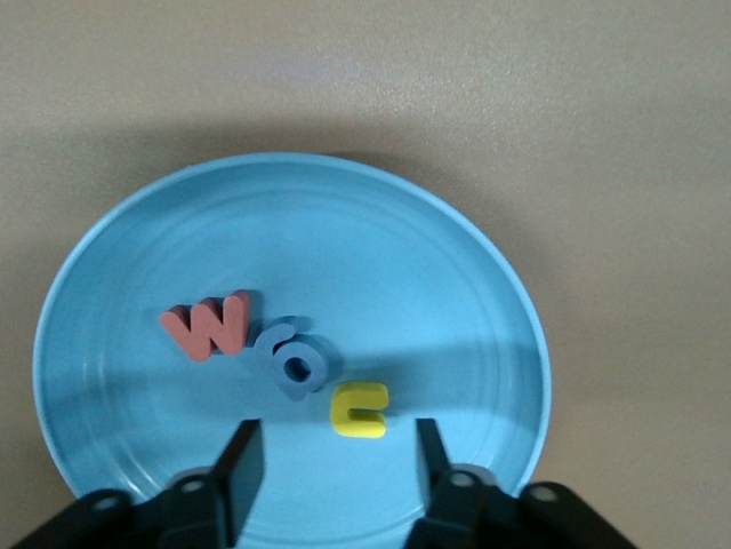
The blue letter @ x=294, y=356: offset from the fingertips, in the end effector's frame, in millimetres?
Left 19mm; up 26mm; forward 16mm.

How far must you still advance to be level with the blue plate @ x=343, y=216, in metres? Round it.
About 0.01m.

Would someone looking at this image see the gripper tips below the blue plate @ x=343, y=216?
Yes.

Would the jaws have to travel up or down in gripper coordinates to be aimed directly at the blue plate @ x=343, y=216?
Up.

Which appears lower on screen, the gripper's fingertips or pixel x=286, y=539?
Pixel x=286, y=539.

